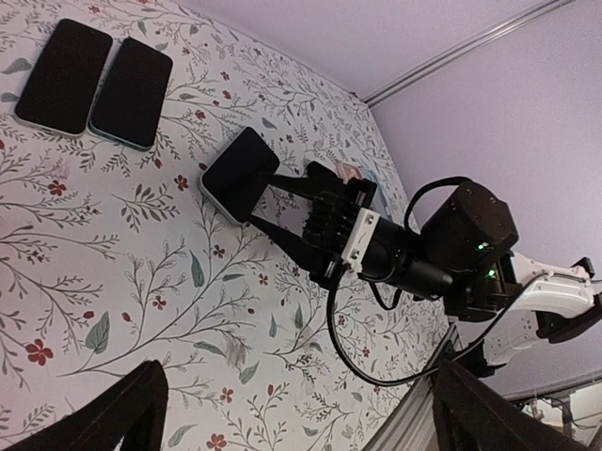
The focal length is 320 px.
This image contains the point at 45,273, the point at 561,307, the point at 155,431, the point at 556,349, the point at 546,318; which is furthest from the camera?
the point at 556,349

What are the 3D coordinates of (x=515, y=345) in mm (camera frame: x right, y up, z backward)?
(406, -232, -474)

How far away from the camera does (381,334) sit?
1.625 feet

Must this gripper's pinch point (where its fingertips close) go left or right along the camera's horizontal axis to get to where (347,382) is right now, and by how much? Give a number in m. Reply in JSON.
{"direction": "right", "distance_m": 0.065}

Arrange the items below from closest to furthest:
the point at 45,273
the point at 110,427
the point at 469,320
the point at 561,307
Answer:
the point at 110,427
the point at 45,273
the point at 469,320
the point at 561,307

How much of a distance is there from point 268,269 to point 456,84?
818 millimetres

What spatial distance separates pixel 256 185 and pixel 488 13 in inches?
32.09

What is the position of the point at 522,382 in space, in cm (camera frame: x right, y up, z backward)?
(65.7, -47.4, -69.9)

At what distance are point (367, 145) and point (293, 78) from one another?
0.884ft

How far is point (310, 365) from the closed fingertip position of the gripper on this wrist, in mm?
282

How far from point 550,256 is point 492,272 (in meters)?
0.625

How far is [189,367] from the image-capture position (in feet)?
0.792

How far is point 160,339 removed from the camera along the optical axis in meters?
0.232

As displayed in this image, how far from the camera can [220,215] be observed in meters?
0.335

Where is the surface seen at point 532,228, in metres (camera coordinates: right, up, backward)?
(0.627, -0.020, -0.701)

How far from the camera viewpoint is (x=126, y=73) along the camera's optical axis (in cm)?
28.2

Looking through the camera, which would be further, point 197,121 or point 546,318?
point 546,318

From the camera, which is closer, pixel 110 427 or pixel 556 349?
pixel 110 427

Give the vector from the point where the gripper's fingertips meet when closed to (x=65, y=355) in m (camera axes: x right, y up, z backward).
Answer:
(-0.162, -0.042, -0.076)

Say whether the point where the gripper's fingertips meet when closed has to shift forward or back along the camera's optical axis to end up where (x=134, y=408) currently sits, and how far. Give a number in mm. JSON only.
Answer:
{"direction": "back", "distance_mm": 22}

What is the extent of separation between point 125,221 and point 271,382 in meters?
0.210

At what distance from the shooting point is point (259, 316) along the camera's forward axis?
323 millimetres

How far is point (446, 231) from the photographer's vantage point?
0.234 meters

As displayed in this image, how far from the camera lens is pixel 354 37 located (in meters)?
0.649

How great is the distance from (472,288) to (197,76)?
411 mm

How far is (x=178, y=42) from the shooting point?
376 millimetres
